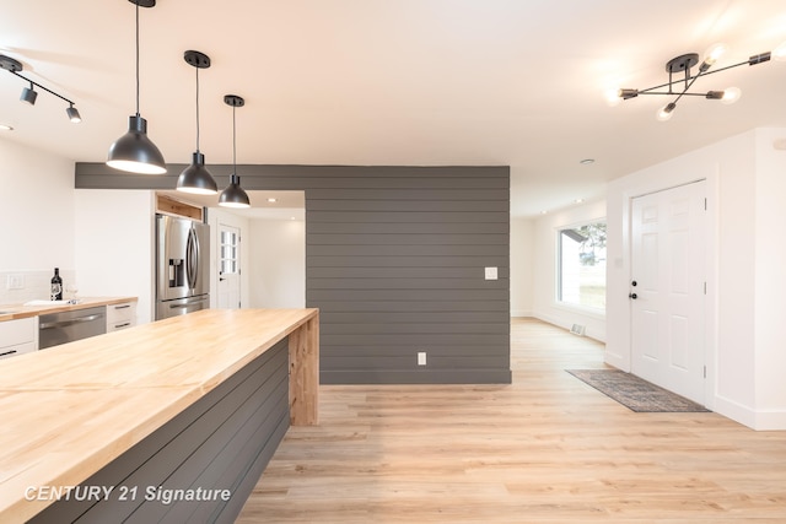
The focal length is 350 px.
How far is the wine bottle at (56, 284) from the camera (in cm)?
340.6
